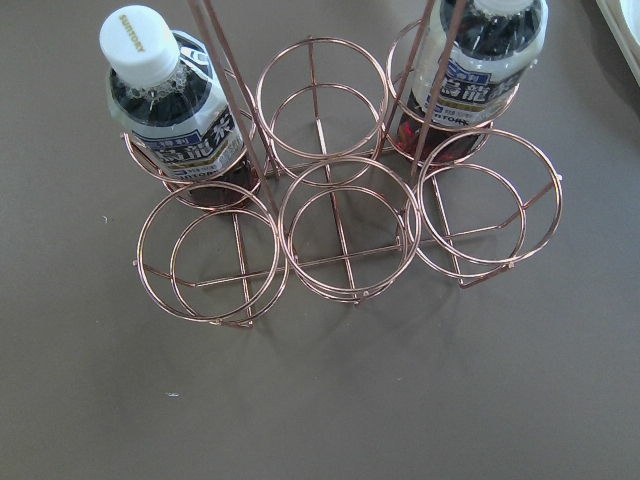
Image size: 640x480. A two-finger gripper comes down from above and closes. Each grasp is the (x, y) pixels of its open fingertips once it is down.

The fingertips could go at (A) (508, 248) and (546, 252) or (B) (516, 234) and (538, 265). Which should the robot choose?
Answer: B

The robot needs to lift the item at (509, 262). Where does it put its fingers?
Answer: [[502, 243], [526, 278]]

